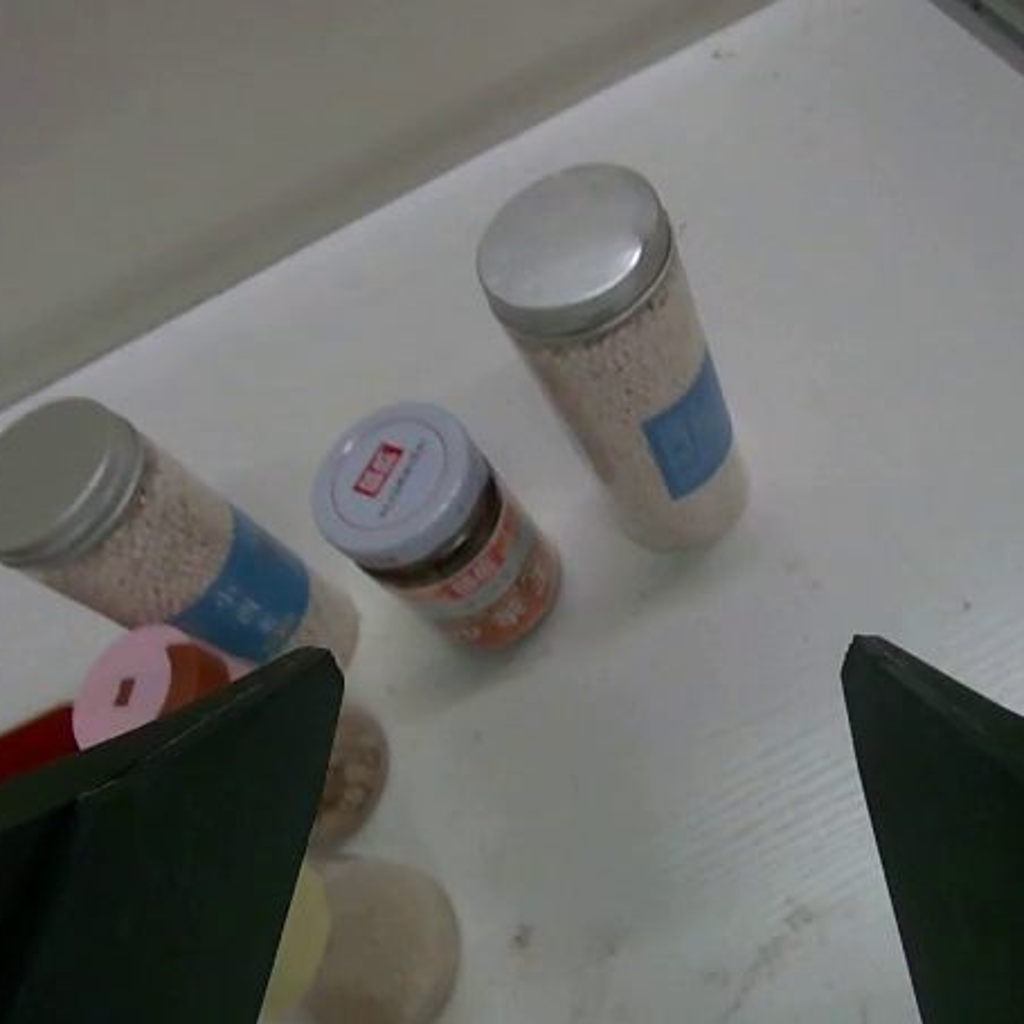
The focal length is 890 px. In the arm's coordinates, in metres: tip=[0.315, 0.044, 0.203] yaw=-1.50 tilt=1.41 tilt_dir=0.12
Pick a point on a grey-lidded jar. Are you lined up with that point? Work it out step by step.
Grey-lidded jar: pixel (581, 271)
Going straight down, the gripper lands at: (769, 864)
Error right in the picture ≈ -0.015 m
Error up in the picture ≈ 0.130 m
Picture right, in the arm's axes = (cos(yaw), sin(yaw)) = (cos(-1.50), sin(-1.50)) = (0.071, -0.997)
Picture up, in the arm's axes = (-sin(yaw), cos(yaw)) = (0.997, 0.071)
Move = error right · picture right + error up · picture up = -0.015 · (0.071, -0.997) + 0.130 · (0.997, 0.071) = (0.129, 0.024) m
Target = tip + move = (0.315, 0.044) + (0.129, 0.024) = (0.444, 0.068) m
Length of the move = √(0.129² + 0.024²) = 0.131 m
Lined up (within 0.02 m)? 0.131 ≥ 0.02, so no
